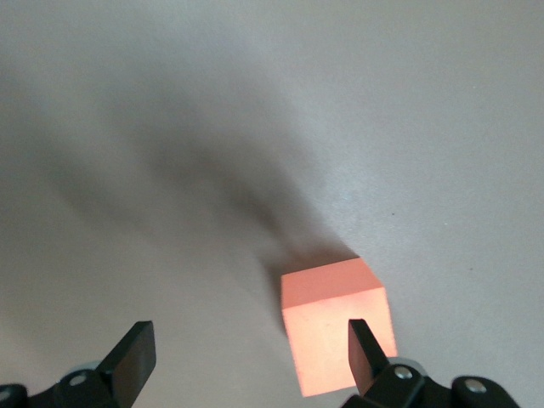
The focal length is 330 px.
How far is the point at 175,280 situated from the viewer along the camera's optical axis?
253 millimetres

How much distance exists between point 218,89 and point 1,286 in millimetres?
229

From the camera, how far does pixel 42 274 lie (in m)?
0.26

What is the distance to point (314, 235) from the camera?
0.24 meters

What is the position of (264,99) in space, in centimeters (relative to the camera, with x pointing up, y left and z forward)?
(7.5, 0.7, 23.2)

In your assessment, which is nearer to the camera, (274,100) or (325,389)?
(325,389)

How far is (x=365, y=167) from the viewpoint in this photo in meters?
0.24

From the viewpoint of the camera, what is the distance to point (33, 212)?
0.25 meters

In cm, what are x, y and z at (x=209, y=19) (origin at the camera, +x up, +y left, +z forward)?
(12.8, 4.5, 22.6)

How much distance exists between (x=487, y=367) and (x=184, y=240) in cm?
25.6

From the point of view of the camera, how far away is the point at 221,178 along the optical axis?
241 millimetres

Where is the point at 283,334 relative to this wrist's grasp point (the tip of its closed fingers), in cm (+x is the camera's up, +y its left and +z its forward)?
(-4.1, -1.8, 9.3)

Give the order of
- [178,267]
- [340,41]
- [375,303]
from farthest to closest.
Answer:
[178,267], [340,41], [375,303]

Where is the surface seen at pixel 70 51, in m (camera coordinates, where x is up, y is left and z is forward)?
(0.109, 0.144, 0.231)

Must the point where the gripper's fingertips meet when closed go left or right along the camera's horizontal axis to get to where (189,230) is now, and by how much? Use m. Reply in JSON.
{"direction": "left", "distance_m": 0.053}

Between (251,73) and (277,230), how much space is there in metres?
0.11

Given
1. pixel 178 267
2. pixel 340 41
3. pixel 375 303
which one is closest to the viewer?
pixel 375 303

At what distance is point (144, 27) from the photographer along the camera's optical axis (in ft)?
0.75

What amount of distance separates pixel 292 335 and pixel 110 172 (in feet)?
0.57

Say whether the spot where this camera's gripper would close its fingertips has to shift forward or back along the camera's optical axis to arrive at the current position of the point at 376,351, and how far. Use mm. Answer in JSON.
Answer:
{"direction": "back", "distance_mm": 45}

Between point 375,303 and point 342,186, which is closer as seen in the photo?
point 375,303

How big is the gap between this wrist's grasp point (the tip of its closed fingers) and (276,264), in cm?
8.8

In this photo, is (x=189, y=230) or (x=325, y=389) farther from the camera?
(x=189, y=230)

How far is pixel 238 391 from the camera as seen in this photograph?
26.5 centimetres

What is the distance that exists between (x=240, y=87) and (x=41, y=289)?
0.722ft

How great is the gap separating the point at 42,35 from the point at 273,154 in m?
0.18

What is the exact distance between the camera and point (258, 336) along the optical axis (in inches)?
10.15
